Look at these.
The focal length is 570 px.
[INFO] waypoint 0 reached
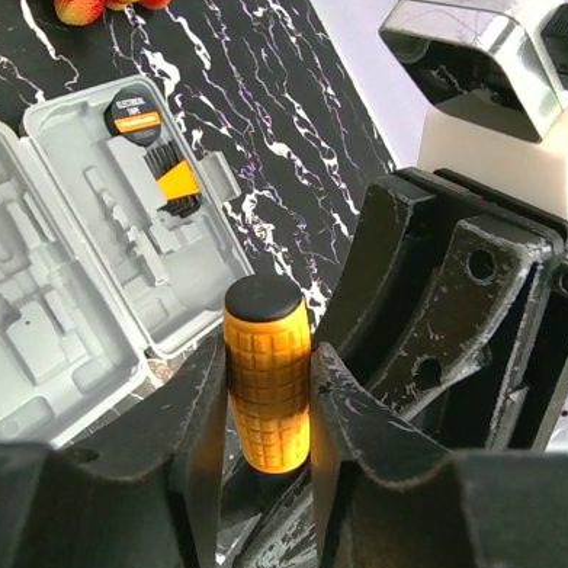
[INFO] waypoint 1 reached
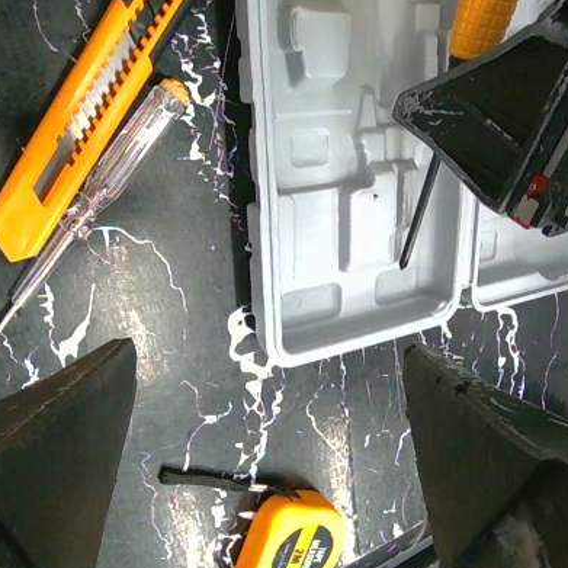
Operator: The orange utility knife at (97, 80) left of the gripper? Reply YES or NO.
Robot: YES
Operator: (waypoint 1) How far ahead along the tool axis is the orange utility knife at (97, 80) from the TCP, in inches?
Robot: 4.3
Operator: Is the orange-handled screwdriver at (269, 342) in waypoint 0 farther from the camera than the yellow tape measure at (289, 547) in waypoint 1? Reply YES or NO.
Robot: NO
